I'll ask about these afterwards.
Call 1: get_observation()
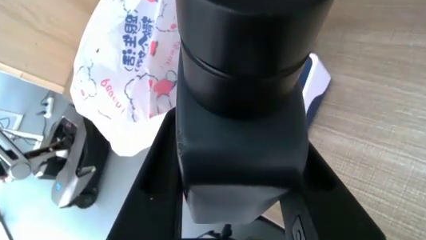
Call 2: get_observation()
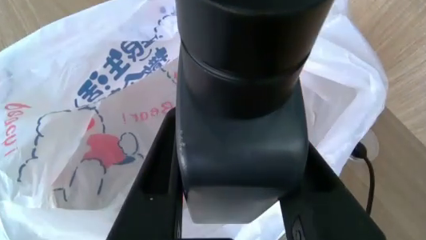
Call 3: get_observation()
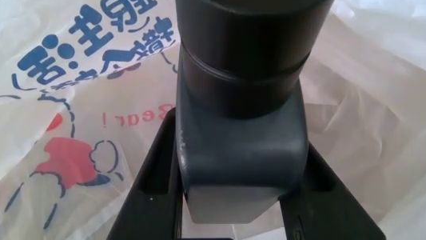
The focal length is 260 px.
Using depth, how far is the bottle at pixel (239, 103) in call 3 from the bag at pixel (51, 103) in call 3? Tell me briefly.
About 19.0 cm, straight-line.
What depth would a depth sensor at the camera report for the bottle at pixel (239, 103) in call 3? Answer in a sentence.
It's 7.0 cm away.
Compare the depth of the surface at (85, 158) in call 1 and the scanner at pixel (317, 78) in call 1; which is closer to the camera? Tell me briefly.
the scanner at pixel (317, 78) in call 1
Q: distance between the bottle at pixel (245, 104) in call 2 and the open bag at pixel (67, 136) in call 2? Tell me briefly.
Roughly 26.3 cm in a straight line.
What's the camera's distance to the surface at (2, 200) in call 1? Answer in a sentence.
That's 260.0 cm.
